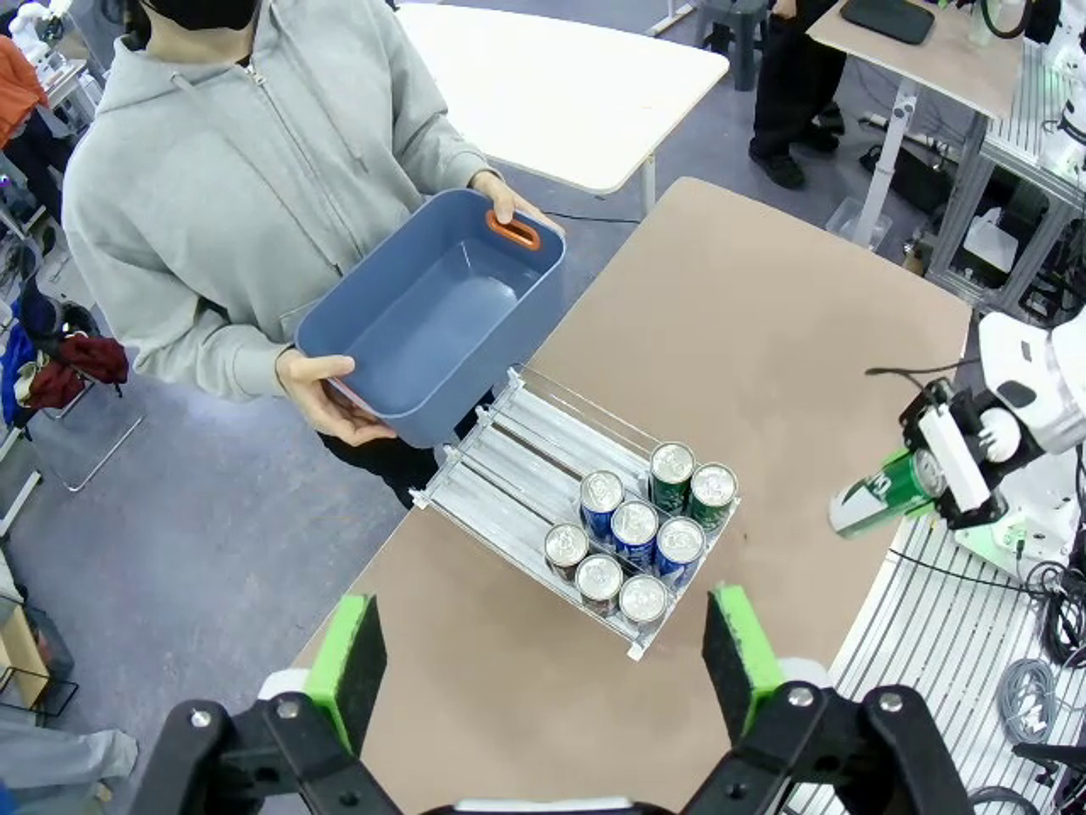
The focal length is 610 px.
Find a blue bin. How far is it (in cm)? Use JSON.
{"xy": [453, 301], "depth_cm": 76.1}
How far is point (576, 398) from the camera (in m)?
0.895
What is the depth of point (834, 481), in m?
0.780
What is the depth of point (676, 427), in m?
0.852
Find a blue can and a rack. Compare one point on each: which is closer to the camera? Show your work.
Blue can: at (635, 522), depth ~ 65.1 cm
Rack: at (506, 484), depth ~ 84.3 cm
Depths: 65.1 < 84.3
Answer: blue can
